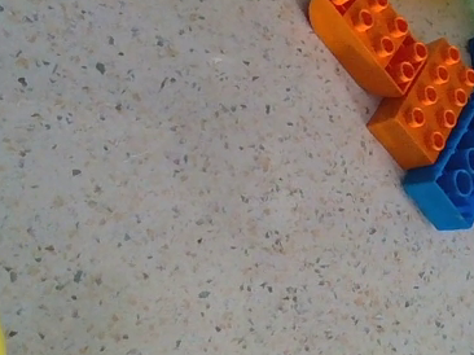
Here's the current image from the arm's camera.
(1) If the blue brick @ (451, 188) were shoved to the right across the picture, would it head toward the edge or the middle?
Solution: the edge
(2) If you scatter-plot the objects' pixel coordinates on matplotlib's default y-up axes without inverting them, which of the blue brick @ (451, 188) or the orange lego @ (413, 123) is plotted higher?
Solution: the blue brick
